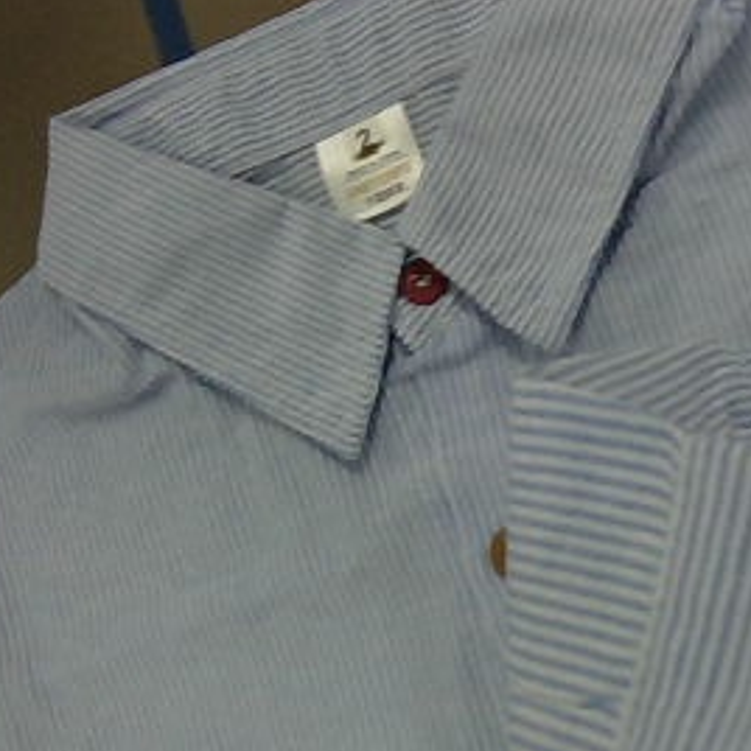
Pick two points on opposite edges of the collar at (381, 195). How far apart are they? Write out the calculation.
True size ≈ 16.0 cm
Edge pixels: (123, 329), (685, 38)
Apparent size = √((685 − 123)² + (329 − 38)²) = 633 px
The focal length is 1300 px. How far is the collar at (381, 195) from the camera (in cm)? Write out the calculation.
Depth = focal length × true size ÷ apparent size = 1300 × 16.0 ÷ 633 = 32.9 cm
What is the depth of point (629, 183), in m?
0.298
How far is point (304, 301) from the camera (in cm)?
32.5
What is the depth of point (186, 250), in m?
0.332
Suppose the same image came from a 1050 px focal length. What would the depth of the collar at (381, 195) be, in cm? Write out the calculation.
Depth = focal length × true size ÷ apparent size = 1050 × 16.0 ÷ 633 = 26.5 cm
